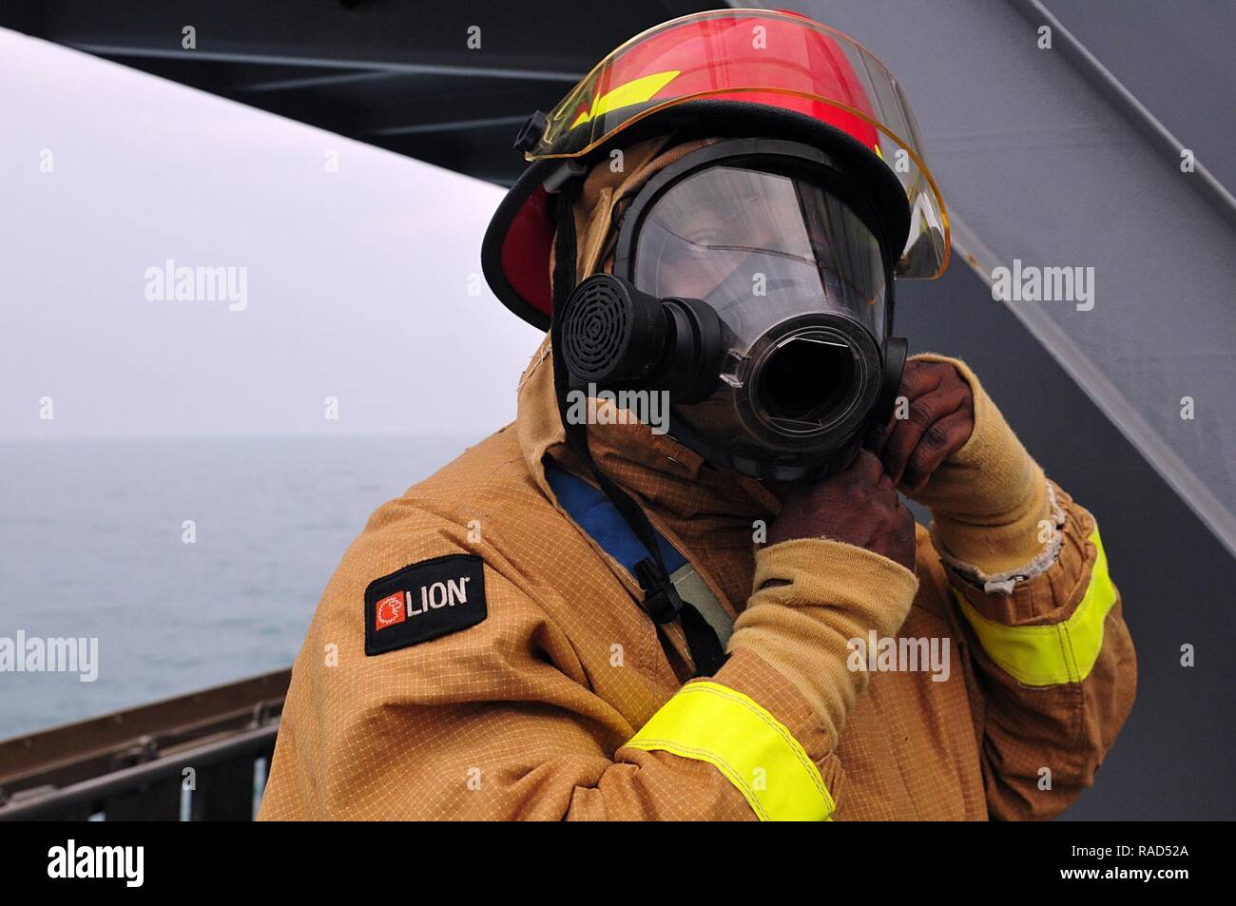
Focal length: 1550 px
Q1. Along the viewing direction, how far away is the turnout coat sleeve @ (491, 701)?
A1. 92.9 centimetres

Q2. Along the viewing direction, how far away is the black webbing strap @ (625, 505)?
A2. 103.3 centimetres

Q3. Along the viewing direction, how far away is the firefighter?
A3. 105.5 centimetres

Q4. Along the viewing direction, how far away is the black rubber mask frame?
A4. 105.4 centimetres

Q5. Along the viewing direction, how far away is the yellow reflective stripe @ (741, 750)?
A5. 89.9 centimetres

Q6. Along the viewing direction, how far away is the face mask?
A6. 98.7 centimetres

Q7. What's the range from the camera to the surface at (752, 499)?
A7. 105.8 centimetres

